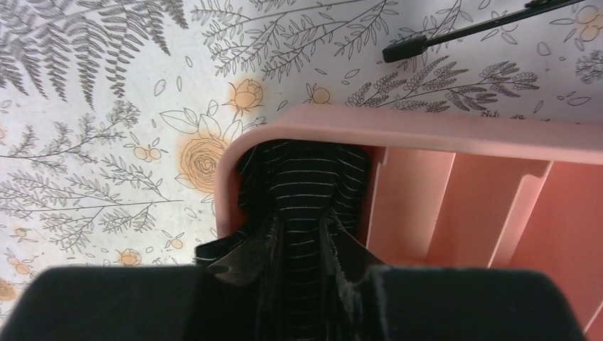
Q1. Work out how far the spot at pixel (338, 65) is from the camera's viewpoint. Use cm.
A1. 17.7 cm

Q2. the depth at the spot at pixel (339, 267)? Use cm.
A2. 7.4 cm

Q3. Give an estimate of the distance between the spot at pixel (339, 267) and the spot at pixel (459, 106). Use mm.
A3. 149 mm

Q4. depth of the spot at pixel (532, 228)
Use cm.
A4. 19.8 cm

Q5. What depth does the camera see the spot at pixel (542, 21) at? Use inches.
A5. 6.3 in

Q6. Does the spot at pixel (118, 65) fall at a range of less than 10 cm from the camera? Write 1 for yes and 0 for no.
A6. 0

